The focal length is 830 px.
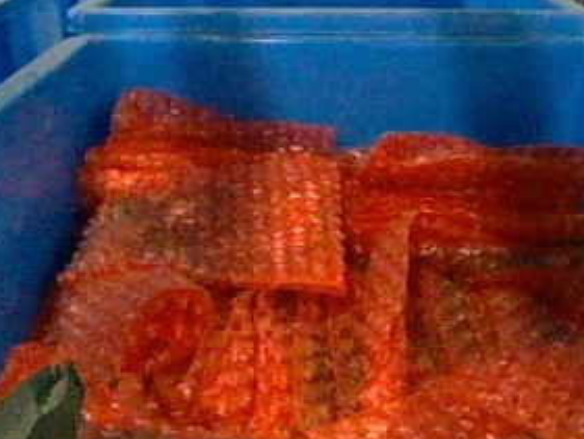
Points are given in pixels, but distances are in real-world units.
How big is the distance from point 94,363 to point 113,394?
0.027 meters

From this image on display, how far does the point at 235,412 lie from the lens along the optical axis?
1.014 feet

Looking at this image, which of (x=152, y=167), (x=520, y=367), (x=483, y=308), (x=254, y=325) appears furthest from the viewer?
(x=152, y=167)

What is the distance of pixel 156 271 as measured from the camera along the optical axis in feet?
1.229

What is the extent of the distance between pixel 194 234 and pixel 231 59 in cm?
15.8

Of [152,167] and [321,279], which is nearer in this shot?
[321,279]

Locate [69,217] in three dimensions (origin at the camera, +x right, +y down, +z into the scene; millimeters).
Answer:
(-121, -1, 465)

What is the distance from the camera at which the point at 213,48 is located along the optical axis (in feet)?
1.753

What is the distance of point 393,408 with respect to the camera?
0.301 metres

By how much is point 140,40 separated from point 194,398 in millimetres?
292

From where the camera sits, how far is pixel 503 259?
1.456 ft

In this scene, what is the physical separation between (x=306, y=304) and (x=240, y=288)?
0.031 metres

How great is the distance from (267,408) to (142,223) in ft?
0.511

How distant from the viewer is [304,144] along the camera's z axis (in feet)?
1.664

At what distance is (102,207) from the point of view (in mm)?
460

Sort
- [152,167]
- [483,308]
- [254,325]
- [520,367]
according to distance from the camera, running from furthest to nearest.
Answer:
[152,167], [483,308], [254,325], [520,367]

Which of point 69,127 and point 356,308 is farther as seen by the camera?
point 69,127

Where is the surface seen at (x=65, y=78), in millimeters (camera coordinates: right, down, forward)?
(-127, -80, 474)

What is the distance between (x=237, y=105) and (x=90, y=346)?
0.812ft

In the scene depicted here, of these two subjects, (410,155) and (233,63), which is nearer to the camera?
(410,155)

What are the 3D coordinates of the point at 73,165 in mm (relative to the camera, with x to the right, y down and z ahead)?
(-123, -31, 478)

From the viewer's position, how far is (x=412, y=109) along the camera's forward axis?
54.9 centimetres

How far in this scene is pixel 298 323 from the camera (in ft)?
1.221
